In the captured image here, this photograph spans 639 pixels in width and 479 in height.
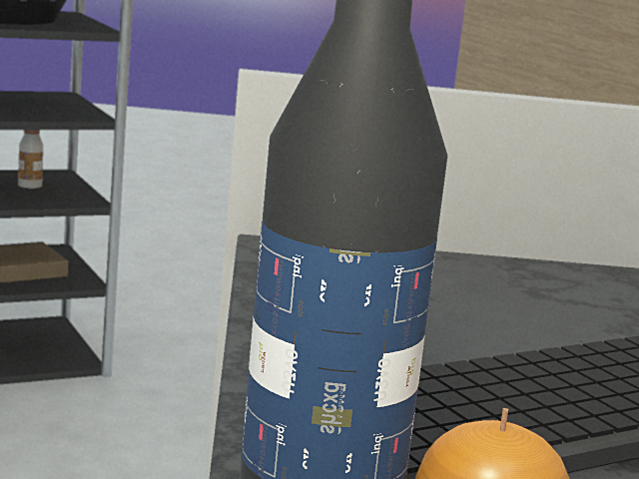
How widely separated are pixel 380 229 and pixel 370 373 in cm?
6.3

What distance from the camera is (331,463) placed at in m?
0.527

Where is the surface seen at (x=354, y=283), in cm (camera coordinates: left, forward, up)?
(-1.4, 50.4, -1.8)

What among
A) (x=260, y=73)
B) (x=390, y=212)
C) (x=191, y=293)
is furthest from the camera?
(x=191, y=293)

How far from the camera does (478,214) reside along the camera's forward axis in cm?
105.4

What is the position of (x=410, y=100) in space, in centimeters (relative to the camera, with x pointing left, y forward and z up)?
(-3.7, 50.1, 5.6)

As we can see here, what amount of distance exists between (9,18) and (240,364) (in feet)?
5.017

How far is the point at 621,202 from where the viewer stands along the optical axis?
3.462 ft

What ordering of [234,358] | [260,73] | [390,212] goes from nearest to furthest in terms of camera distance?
1. [390,212]
2. [234,358]
3. [260,73]

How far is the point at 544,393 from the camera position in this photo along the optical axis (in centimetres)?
72.9

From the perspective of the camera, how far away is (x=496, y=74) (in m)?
5.481

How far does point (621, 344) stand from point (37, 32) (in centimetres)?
151.7

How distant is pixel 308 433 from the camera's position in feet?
1.720

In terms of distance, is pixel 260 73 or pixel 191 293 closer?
pixel 260 73

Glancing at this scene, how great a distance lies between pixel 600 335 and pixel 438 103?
249mm

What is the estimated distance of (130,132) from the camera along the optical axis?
452.2 centimetres

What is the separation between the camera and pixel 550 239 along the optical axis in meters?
1.062

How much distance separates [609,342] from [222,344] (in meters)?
0.376

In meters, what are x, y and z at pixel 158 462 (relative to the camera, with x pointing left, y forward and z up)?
(0.264, 2.035, -0.366)

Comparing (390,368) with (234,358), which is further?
(234,358)

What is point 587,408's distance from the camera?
0.714m

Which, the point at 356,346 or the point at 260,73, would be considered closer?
the point at 356,346

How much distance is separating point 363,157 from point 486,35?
517.4cm
